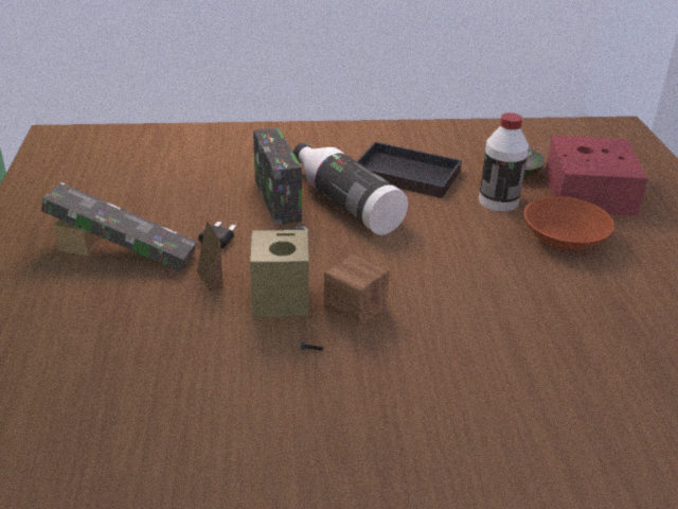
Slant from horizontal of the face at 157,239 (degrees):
17
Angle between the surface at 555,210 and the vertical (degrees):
41
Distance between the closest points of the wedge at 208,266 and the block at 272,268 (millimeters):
39
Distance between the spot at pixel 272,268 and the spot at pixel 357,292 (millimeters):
101
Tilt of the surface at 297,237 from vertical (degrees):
89
